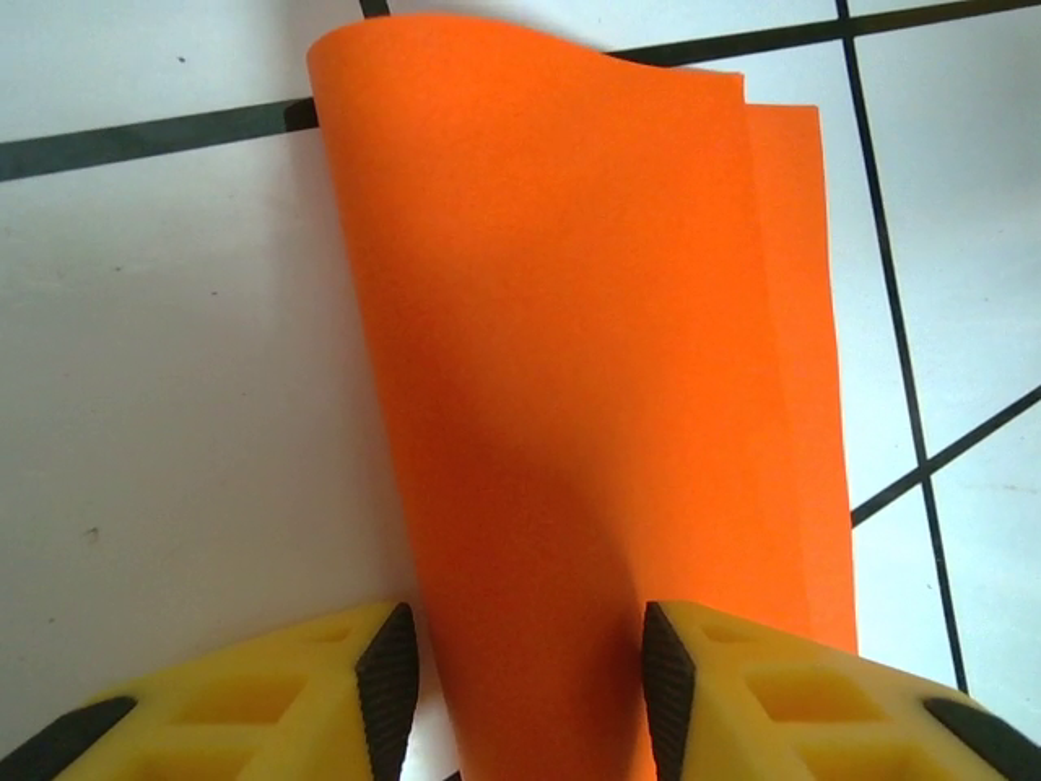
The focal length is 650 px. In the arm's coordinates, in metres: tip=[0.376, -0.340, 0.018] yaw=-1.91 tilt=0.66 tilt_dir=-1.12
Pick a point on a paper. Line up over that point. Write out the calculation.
Paper: at (570, 326)
Spot straight below the gripper: (527, 628)
Error right in the image ≈ 0.006 m
Error up in the image ≈ 0.043 m
Image right, in the arm's axes = (cos(yaw), sin(yaw)) = (cos(-1.91), sin(-1.91)) = (-0.333, -0.943)
Image up, in the arm's axes = (-sin(yaw), cos(yaw)) = (0.943, -0.333)
Move = error right × image right + error up × image up = 0.006 × (-0.333, -0.943) + 0.043 × (0.943, -0.333) = (0.039, -0.020) m
Target = tip + move = (0.376, -0.340) + (0.039, -0.020) = (0.415, -0.360) m
Distance to move = √(0.039² + (-0.020)²) = 0.044 m
Lined up to begin with (within 0.02 m)? 0.044 ≥ 0.02, so no
